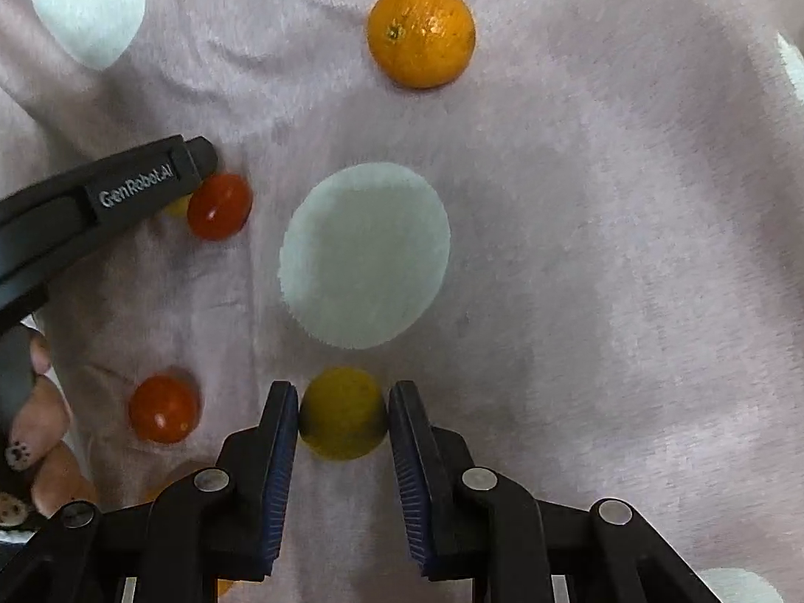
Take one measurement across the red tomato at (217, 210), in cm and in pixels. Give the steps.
Physical size: about 3.2 cm
Endpoints: (193, 234), (247, 181)
Size in pixels = sqrt((247 - 193)^2 + (234 - 181)^2) = 76 px
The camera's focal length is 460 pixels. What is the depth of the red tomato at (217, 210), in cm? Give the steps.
Distance from the camera = focal length * physical size / size in pixels = 460 * 3.2 / 76 = 19.4 cm
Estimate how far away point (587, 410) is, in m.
0.113
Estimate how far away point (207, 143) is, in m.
0.192
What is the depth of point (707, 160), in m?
0.105
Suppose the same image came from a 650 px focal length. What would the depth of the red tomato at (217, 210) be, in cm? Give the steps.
Distance from the camera = focal length * physical size / size in pixels = 650 * 3.2 / 76 = 27.4 cm
